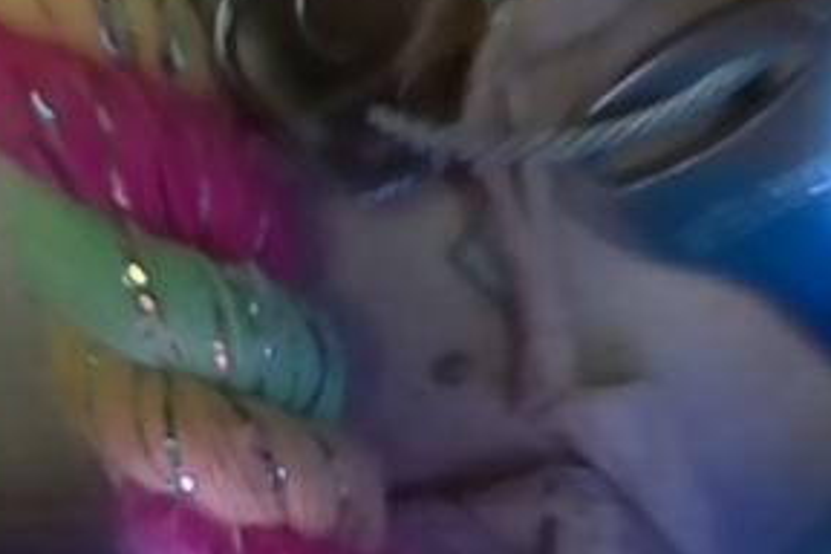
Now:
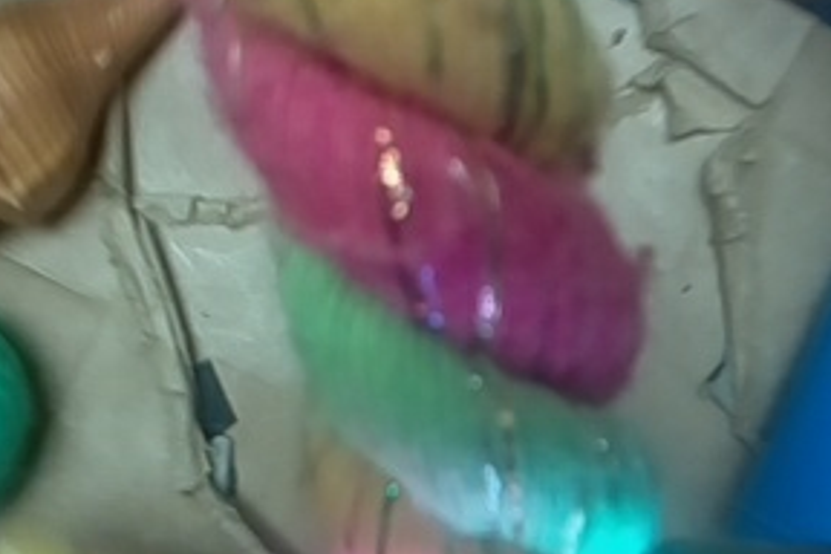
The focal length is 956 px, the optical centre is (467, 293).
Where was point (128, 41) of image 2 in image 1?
out of view
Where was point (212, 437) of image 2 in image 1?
out of view
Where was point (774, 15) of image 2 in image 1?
[820, 405]
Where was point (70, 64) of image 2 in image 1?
out of view
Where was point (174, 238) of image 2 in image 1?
out of view
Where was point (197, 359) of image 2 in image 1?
out of view
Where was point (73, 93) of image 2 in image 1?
out of view
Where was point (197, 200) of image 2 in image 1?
out of view
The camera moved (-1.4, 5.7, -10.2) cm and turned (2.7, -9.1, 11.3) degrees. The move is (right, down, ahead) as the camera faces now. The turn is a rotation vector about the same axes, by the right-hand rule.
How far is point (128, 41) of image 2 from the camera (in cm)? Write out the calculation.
In image 1: out of view, so can't triangulate
Estimated depth ≈ 16.7 cm
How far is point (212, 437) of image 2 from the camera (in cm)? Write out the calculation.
In image 1: out of view, so can't triangulate
Estimated depth ≈ 18.0 cm
